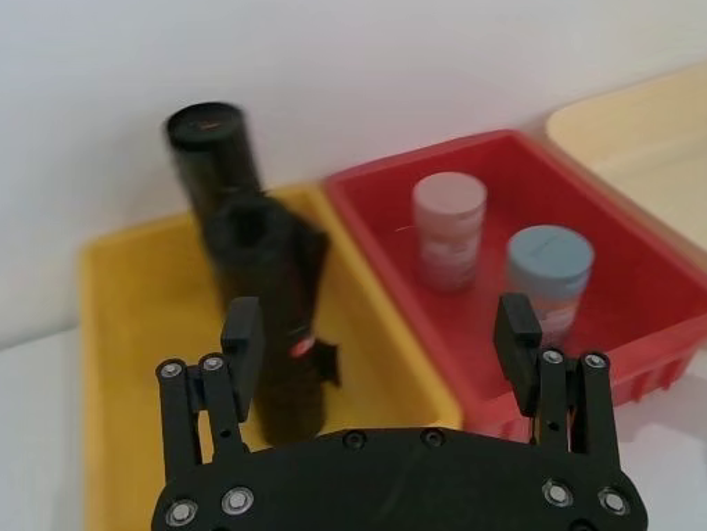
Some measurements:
In this image, the depth of pixel column 573, row 114 is roughly 48.5 cm.
From the camera's viewpoint, the farther of pixel column 20, row 289 and pixel column 527, row 122 is pixel column 527, row 122.
Of the two, pixel column 463, row 63 and pixel column 56, row 39, the one nearest the camera is pixel column 56, row 39.
The estimated distance from pixel column 20, row 289 to pixel column 527, row 122 is 42.5 cm.
From the lens, pixel column 85, row 320 is about 33.5 cm away.
